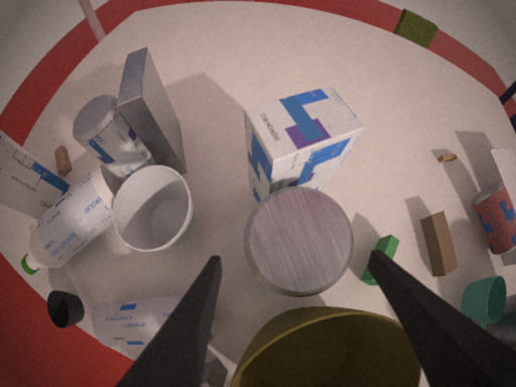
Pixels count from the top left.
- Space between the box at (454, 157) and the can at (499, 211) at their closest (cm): 7.9
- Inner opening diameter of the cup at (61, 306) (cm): 4.9
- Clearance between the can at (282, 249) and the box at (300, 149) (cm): 0.7
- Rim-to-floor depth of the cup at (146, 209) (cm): 6.3
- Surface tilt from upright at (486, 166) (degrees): 0
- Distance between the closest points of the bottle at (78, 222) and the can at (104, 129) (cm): 0.8
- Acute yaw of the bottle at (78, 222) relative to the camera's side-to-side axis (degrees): 36
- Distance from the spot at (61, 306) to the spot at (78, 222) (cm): 14.9
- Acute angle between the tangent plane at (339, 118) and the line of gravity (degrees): 90
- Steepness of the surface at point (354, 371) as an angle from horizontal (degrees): 80
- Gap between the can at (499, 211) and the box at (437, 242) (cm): 10.2
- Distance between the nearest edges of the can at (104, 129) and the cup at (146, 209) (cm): 0.6
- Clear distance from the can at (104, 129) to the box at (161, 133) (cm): 0.4
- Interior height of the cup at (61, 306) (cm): 2.9
